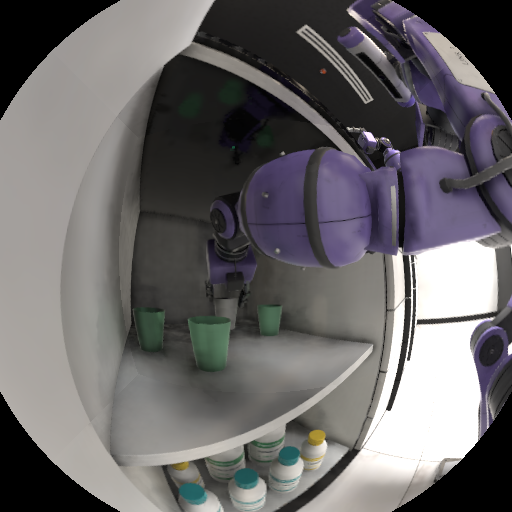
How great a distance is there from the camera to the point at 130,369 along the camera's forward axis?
0.170 m

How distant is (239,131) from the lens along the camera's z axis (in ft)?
0.735

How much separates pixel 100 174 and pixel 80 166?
8.6 cm

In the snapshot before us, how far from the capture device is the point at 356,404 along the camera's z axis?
25.9 centimetres

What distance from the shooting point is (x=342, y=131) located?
20.4 cm

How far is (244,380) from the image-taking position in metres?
0.197

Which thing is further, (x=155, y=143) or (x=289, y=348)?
(x=289, y=348)

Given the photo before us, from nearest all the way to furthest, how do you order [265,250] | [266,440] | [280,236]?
[280,236], [265,250], [266,440]

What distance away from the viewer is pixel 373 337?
0.922 ft

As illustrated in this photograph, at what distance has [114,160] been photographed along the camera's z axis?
0.108 meters

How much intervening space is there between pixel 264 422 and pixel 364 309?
0.304 meters

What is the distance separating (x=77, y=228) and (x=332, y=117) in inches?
12.57

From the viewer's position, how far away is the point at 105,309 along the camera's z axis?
0.144 m

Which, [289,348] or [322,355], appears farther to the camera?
[289,348]

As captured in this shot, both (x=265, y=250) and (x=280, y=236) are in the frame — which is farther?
(x=265, y=250)

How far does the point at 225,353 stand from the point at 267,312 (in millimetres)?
205

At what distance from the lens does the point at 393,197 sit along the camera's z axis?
0.285ft

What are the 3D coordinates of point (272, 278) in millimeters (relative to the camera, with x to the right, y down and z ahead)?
(54, 74, 571)

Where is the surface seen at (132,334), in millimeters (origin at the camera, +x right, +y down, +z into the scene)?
(-304, 193, 324)

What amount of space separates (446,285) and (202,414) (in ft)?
8.347

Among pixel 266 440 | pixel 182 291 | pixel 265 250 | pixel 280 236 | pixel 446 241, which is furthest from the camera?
pixel 182 291

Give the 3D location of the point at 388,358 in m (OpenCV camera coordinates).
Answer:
(0.279, 0.216, 0.247)

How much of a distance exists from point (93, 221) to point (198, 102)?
197mm
